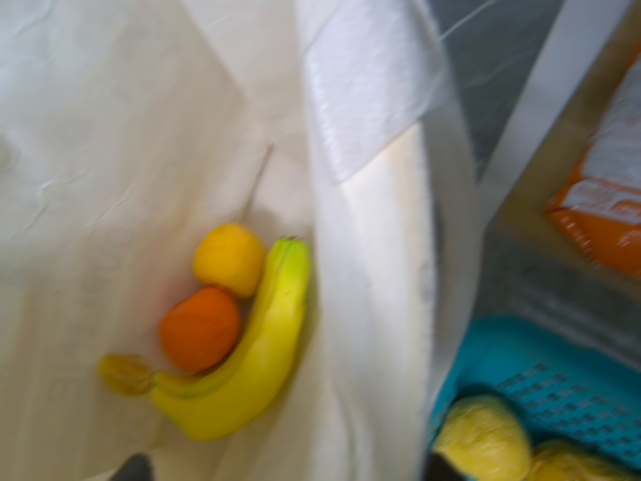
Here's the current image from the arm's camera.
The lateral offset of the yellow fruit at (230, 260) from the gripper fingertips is 3.8 cm left.
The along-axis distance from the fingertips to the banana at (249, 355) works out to 14.7 cm.
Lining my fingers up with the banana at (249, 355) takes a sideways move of 2.1 cm left.
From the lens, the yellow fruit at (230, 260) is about 29.4 cm away.
